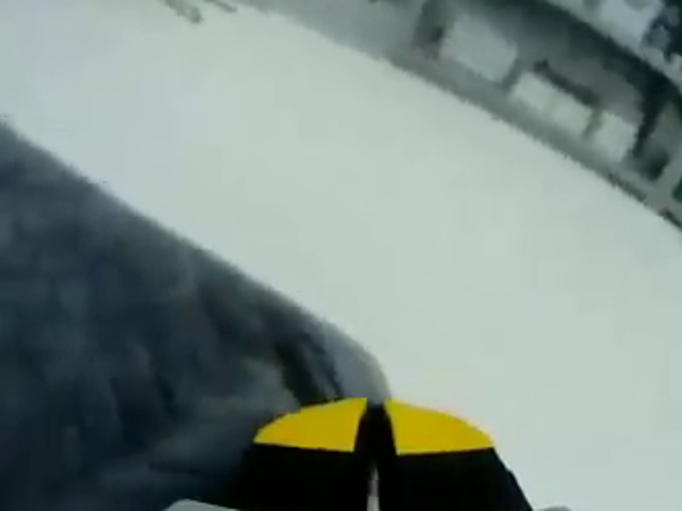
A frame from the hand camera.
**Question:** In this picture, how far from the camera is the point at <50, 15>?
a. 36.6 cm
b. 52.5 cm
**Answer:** a. 36.6 cm

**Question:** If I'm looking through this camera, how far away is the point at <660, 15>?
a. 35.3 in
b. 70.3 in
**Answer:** b. 70.3 in

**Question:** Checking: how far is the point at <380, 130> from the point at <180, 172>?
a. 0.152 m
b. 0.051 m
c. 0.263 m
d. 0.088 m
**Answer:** c. 0.263 m

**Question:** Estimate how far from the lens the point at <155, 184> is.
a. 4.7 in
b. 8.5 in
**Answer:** b. 8.5 in

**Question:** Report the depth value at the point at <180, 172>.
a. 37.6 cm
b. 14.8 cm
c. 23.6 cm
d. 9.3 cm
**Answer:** c. 23.6 cm

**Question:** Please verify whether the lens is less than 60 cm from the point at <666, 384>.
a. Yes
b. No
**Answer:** a. Yes

